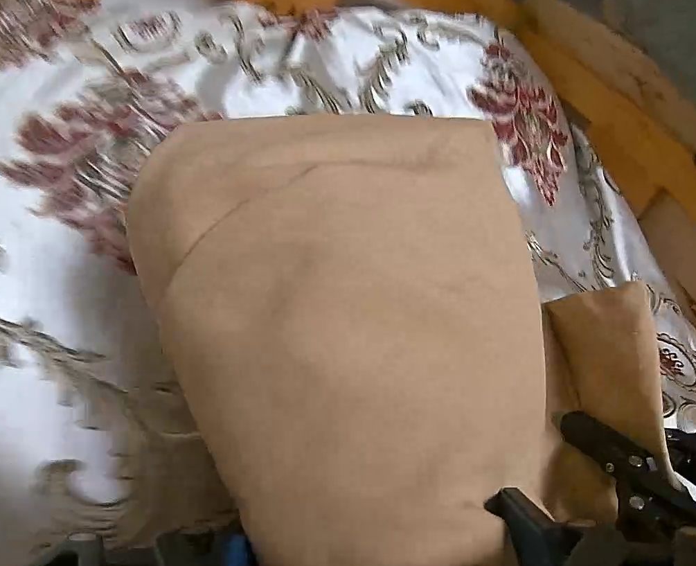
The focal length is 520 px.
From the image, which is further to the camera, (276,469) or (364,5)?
(364,5)

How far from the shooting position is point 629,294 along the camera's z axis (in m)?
0.23

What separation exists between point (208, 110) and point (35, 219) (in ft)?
0.50

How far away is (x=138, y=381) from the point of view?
22.5 cm

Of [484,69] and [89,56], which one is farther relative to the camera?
[484,69]

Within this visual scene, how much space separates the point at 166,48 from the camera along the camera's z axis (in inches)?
15.67

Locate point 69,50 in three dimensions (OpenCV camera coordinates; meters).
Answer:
(-0.226, -0.199, 0.344)

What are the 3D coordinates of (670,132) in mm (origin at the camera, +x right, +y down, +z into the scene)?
(362, -192, 493)

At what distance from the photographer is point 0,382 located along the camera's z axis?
0.620ft

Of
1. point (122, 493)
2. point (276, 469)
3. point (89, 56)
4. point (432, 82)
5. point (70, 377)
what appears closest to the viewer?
point (276, 469)

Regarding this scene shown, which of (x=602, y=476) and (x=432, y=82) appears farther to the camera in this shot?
(x=432, y=82)

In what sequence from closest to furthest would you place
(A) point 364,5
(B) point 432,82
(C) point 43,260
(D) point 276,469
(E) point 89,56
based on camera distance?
1. (D) point 276,469
2. (C) point 43,260
3. (E) point 89,56
4. (B) point 432,82
5. (A) point 364,5

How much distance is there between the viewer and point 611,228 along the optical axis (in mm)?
483

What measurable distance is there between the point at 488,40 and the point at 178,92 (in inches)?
13.76

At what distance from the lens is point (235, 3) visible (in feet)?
1.60

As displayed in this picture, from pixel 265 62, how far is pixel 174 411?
0.33 m

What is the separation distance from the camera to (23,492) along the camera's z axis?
0.15 metres

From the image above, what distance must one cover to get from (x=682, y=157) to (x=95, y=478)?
0.59 meters

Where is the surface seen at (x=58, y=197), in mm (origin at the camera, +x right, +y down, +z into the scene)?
(-170, -57, 267)

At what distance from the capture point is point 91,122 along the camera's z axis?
30.8 cm

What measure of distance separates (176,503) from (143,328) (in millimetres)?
94

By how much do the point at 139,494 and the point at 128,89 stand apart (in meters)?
0.29

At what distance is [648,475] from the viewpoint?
187mm
